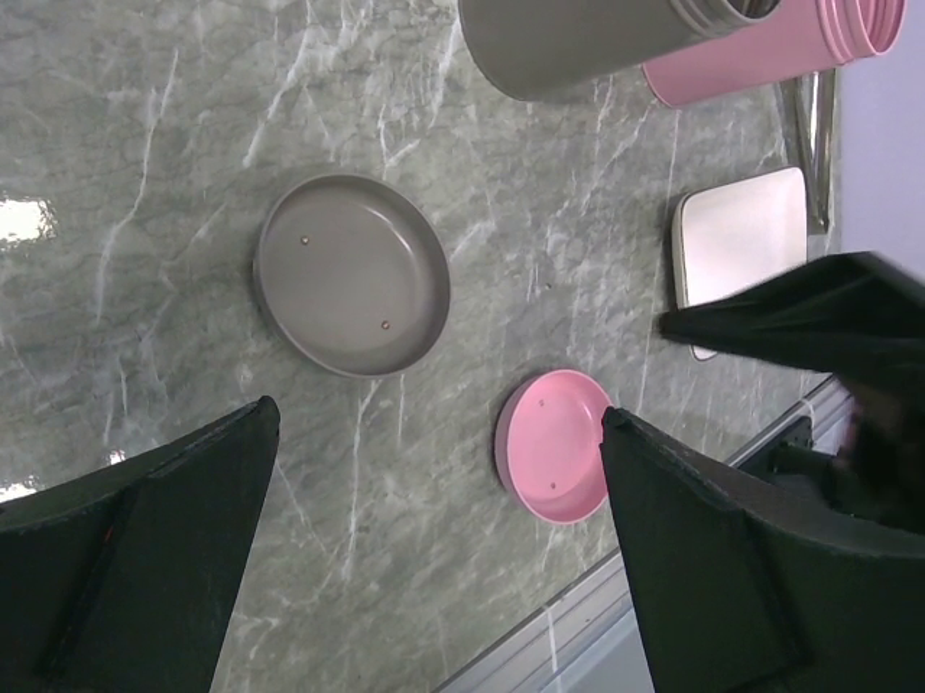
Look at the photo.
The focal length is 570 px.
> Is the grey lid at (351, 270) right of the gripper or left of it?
left
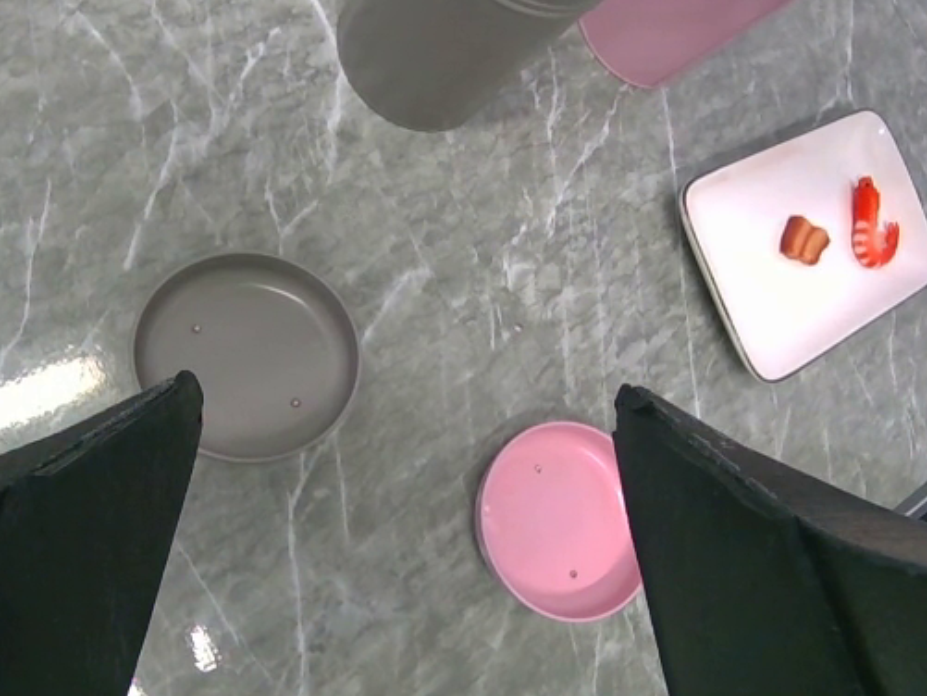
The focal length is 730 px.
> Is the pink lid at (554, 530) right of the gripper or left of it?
right
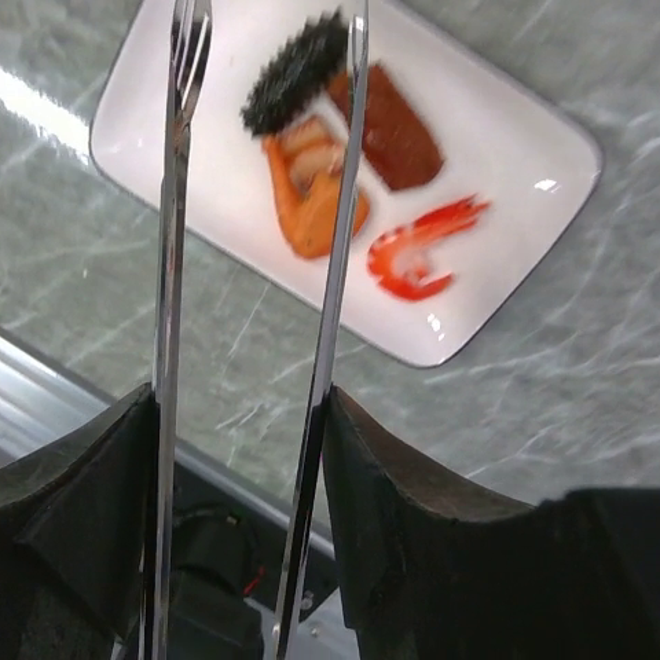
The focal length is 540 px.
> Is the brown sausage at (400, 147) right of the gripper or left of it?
right
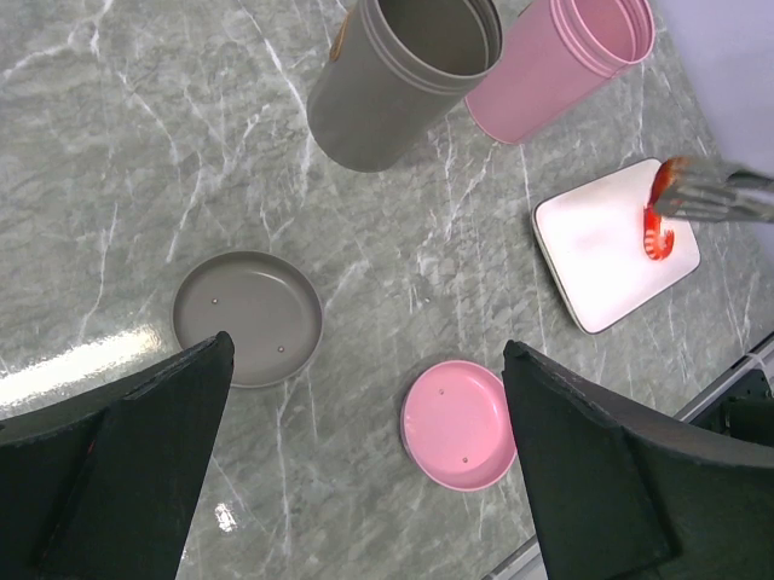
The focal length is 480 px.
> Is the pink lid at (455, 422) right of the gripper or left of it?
right
